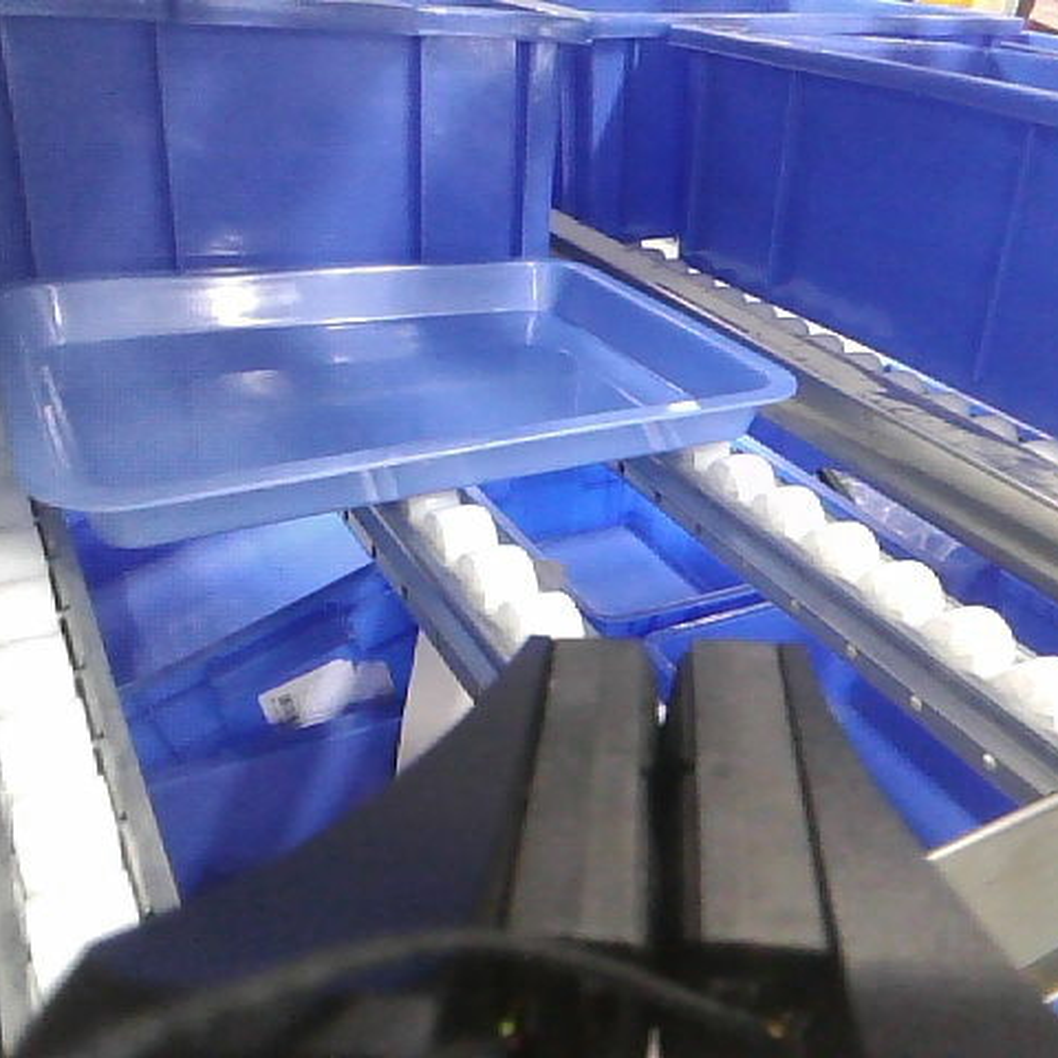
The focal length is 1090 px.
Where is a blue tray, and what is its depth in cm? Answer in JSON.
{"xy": [184, 406], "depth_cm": 50.1}
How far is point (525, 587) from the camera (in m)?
0.425
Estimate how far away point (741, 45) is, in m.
0.733
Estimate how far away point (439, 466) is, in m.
0.492
